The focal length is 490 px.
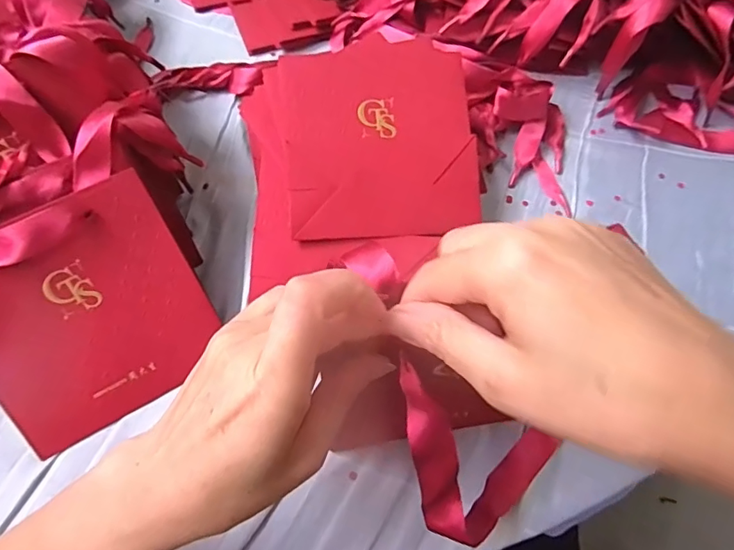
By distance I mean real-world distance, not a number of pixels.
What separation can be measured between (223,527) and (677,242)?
0.386m

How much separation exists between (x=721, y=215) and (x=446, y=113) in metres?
0.241

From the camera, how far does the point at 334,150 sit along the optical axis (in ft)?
1.158

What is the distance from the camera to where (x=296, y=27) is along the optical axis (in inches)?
19.04

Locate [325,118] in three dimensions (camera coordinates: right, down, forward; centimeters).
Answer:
(-3.1, -11.2, 36.0)

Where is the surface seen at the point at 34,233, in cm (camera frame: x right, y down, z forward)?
(-19.6, -2.4, 28.2)

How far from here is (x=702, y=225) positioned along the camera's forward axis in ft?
1.341

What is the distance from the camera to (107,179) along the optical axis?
0.301 m

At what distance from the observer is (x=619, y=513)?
3.339ft

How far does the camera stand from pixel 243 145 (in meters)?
0.433

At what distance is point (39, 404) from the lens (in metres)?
0.301

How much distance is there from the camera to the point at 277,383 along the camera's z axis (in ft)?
0.543

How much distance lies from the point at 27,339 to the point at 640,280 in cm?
32.8

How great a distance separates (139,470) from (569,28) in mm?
452

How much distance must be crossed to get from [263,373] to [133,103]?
0.794ft

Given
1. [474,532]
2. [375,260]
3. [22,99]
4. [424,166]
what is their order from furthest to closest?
1. [424,166]
2. [22,99]
3. [474,532]
4. [375,260]

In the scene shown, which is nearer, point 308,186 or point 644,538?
point 308,186

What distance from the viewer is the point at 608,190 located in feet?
1.386

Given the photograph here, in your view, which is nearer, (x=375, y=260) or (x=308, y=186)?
(x=375, y=260)

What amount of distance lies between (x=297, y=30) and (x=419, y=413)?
40.7cm

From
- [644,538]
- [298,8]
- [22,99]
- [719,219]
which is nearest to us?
[22,99]

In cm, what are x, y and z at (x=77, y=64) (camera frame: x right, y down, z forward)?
(-18.3, -13.1, 30.8)

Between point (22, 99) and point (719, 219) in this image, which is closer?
point (22, 99)
